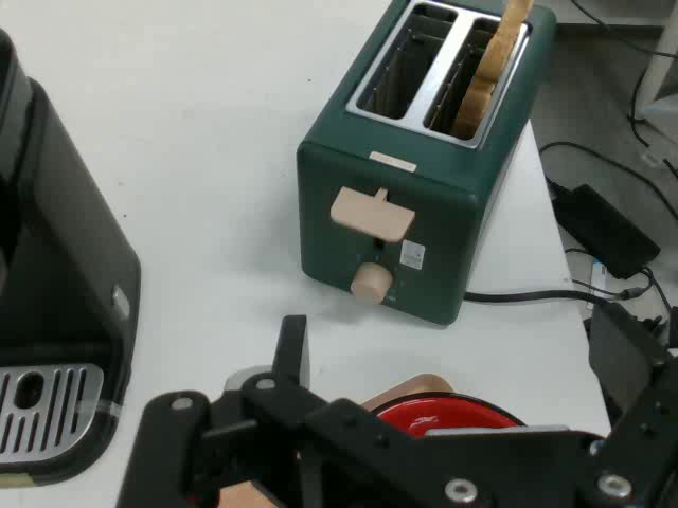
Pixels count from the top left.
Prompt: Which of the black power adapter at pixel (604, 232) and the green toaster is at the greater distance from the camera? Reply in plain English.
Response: The more distant is the black power adapter.

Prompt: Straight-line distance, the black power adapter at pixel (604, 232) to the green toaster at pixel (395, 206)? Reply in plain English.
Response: Approximately 96 cm.

